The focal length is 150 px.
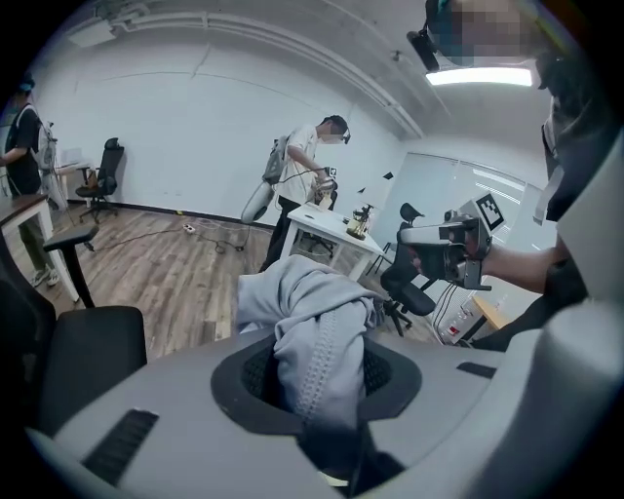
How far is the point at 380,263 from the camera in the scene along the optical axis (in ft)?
8.252

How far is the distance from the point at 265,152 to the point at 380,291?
272.4cm

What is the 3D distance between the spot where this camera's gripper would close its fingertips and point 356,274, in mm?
948

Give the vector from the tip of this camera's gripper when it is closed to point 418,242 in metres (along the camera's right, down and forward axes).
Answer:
(0.164, -0.070, 0.098)

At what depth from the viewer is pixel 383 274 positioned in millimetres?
1422

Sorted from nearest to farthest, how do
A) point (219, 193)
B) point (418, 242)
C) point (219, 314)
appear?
point (418, 242) → point (219, 314) → point (219, 193)

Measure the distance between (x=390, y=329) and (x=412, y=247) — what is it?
1.548 meters

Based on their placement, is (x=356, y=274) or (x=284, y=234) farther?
(x=284, y=234)

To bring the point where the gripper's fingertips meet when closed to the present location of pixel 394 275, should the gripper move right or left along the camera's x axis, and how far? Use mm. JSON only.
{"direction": "right", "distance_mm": 797}

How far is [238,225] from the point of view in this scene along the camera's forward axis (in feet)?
7.497

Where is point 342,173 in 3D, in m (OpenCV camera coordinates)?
(0.543, -1.396, 2.422)

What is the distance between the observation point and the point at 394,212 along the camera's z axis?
2617mm

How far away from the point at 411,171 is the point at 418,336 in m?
2.773

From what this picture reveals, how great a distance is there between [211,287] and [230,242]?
2.820 feet

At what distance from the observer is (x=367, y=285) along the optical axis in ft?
6.826

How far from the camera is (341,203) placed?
2.693m

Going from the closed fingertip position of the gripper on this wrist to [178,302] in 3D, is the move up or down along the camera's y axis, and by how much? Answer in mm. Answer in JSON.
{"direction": "down", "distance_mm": 311}

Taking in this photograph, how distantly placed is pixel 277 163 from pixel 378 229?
249.8 cm

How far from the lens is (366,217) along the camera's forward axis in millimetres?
872

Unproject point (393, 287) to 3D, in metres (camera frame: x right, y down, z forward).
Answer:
(0.777, 0.334, 1.293)

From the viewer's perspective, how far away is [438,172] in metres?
1.840

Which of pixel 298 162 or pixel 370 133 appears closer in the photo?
pixel 298 162

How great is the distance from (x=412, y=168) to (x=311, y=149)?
7.824 feet

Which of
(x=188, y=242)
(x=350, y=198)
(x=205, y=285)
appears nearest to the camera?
(x=205, y=285)

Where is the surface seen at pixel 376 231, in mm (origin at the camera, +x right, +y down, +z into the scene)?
(1370, -441, 2970)

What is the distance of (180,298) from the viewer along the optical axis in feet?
2.806
